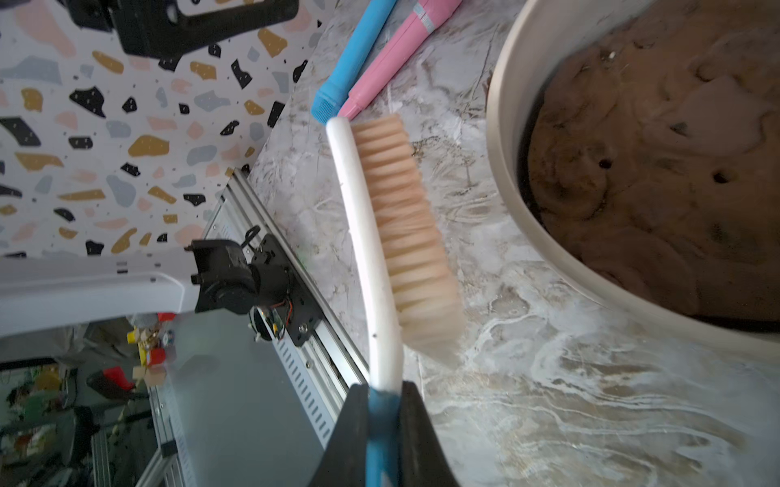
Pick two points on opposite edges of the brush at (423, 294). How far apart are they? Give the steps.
Real size: about 3.3 cm
Edge pixels: (363, 301), (458, 291)
Size in pixels = sqrt((458 - 363)^2 + (301 - 291)^2) = 96 px
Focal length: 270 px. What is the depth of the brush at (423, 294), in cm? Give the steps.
Distance = focal length * real size / size in pixels = 270 * 3.3 / 96 = 9.3 cm
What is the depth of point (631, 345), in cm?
22.8
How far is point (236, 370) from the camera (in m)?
0.512
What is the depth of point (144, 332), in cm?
71.4
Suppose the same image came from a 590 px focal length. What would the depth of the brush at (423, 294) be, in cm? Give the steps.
Distance = focal length * real size / size in pixels = 590 * 3.3 / 96 = 20.3 cm
